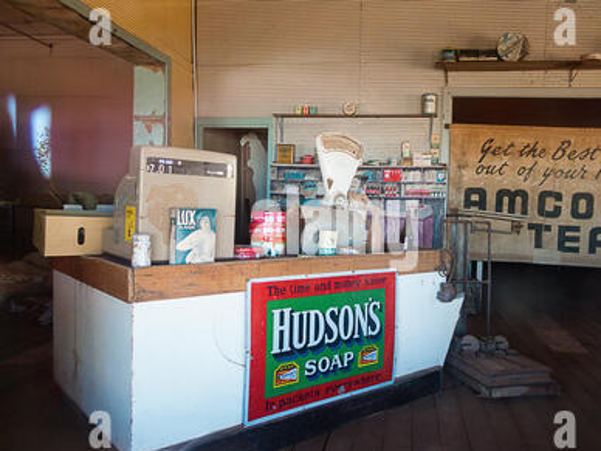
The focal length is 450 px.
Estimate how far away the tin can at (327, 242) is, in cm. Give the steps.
Endpoints: (327, 229), (327, 255)
True span ≈ 12.8 cm
Apparent span = 255 − 229 = 26 px
Distance from the camera = focal length × true span ÷ apparent span = 450 × 12.8 ÷ 26 = 221.5 cm
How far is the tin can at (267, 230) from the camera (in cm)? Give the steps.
Endpoints: (267, 210), (267, 257)
True span ≈ 22.2 cm
Apparent span = 257 − 210 = 47 px
Distance from the camera = focal length × true span ÷ apparent span = 450 × 22.2 ÷ 47 = 212.6 cm
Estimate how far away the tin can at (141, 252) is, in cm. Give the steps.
Endpoints: (141, 233), (141, 267)
True span ≈ 12.5 cm
Apparent span = 267 − 233 = 34 px
Distance from the camera = focal length × true span ÷ apparent span = 450 × 12.5 ÷ 34 = 165.4 cm
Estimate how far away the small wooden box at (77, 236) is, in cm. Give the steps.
Endpoints: (33, 221), (112, 223)
True span ≈ 35.0 cm
Apparent span = √((112 − 33)² + (223 − 221)²) = 79 px
Distance from the camera = focal length × true span ÷ apparent span = 450 × 35.0 ÷ 79 = 199.4 cm
